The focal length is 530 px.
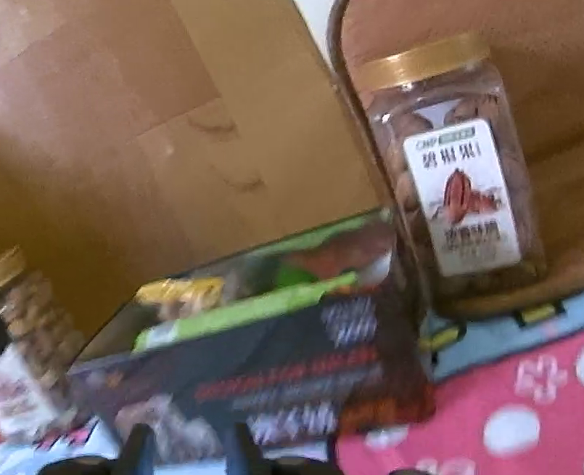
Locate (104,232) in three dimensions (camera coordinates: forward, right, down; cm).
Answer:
(50.8, -18.2, -0.7)

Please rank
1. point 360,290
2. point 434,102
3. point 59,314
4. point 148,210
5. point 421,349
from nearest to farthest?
1. point 360,290
2. point 421,349
3. point 434,102
4. point 59,314
5. point 148,210

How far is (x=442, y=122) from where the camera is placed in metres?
0.335

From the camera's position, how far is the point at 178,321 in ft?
1.107

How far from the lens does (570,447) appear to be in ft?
0.712

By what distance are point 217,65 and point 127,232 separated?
0.602 feet

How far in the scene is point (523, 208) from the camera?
34.1 centimetres

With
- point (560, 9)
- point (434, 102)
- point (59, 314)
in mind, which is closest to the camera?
point (434, 102)

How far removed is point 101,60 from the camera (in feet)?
1.453

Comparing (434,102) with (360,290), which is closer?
(360,290)

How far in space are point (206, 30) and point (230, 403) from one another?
0.305m

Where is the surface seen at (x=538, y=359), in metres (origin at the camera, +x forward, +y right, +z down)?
(0.282, 0.144, 0.064)

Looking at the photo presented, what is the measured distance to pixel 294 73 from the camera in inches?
17.56

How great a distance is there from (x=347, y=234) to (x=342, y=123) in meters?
0.128

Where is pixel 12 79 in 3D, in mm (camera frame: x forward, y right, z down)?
(450, -256, -158)

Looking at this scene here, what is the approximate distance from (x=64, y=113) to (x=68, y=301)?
20.0 cm

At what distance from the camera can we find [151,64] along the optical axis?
1.458ft

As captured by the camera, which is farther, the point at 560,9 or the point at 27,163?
the point at 27,163

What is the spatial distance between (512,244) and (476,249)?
2.6 centimetres

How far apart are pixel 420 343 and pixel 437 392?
0.125ft

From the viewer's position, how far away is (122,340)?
345mm

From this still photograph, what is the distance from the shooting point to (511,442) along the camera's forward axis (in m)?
0.235
